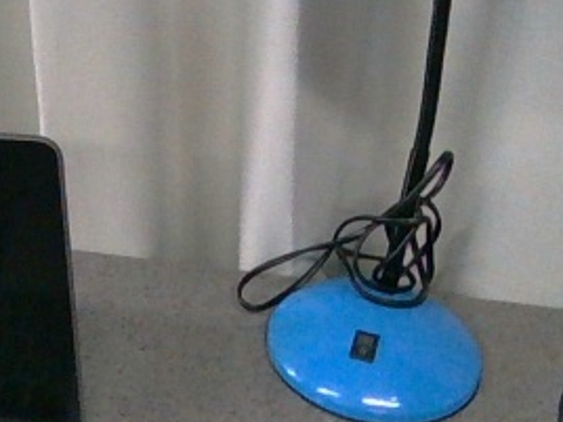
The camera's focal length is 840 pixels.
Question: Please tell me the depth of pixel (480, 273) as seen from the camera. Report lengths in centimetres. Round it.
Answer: 65 centimetres

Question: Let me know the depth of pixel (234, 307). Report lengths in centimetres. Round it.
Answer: 62 centimetres

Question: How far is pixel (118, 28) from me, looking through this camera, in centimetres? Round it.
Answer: 56 centimetres

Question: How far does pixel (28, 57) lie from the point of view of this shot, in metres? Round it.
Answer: 0.61 metres

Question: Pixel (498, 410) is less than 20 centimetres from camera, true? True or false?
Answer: False

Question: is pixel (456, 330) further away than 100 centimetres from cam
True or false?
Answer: False

